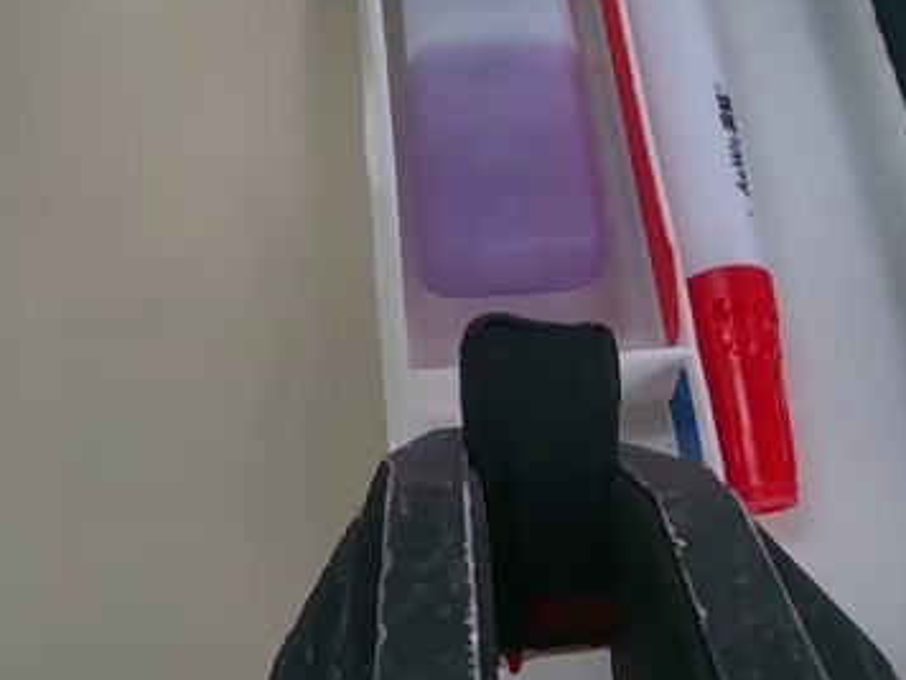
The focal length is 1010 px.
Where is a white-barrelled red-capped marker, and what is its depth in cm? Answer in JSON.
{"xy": [703, 174], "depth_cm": 13.8}
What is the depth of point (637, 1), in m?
0.152
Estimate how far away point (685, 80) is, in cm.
14.5
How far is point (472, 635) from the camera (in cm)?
6.4
